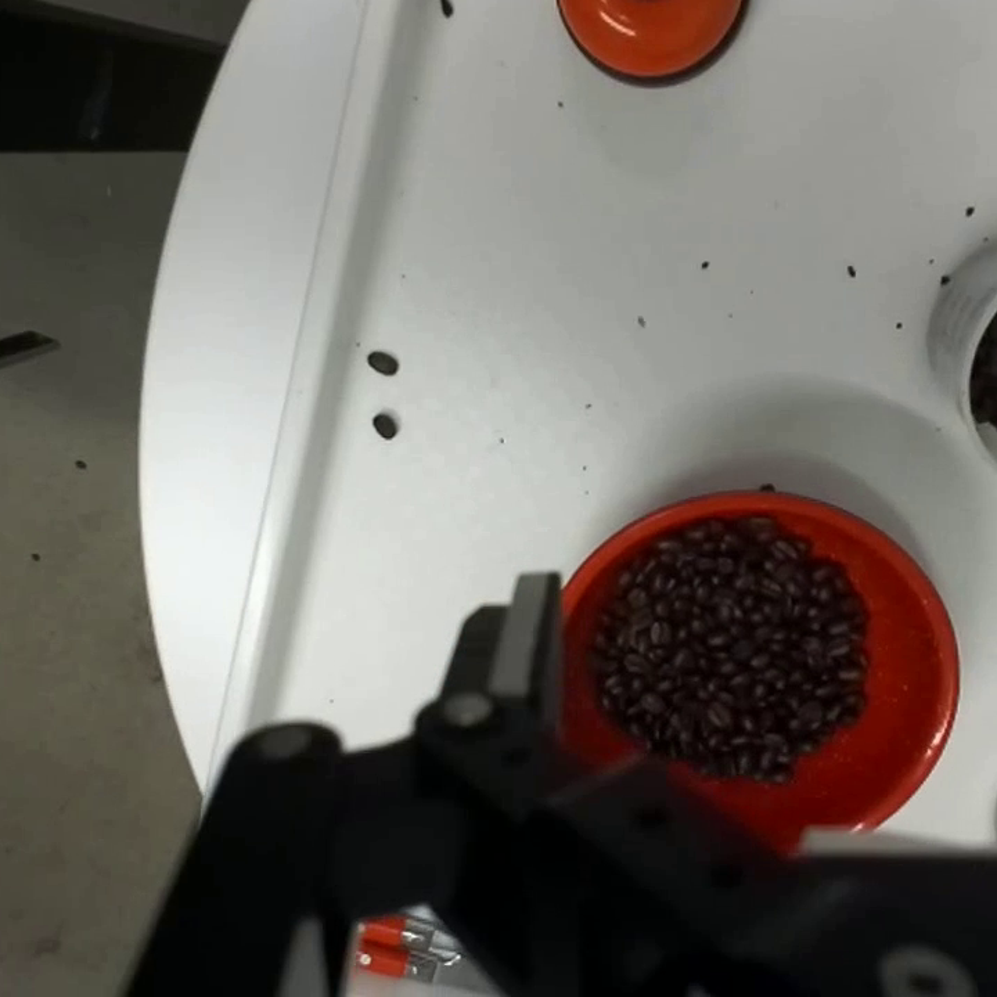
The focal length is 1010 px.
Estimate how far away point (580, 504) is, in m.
0.435
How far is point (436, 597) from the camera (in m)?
0.451
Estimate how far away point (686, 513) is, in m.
0.379
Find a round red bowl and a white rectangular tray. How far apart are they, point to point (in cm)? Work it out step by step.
Round red bowl: at (914, 663), depth ≈ 42.1 cm
White rectangular tray: at (533, 249), depth ≈ 40.1 cm
Difference in the image plane ≈ 22.8 cm
Depth difference = 42.1 − 40.1 = 2.0 cm
Total distance = √(difference in the image plane² + depth difference²) = √(22.8² + 2.0²) = 22.9 cm
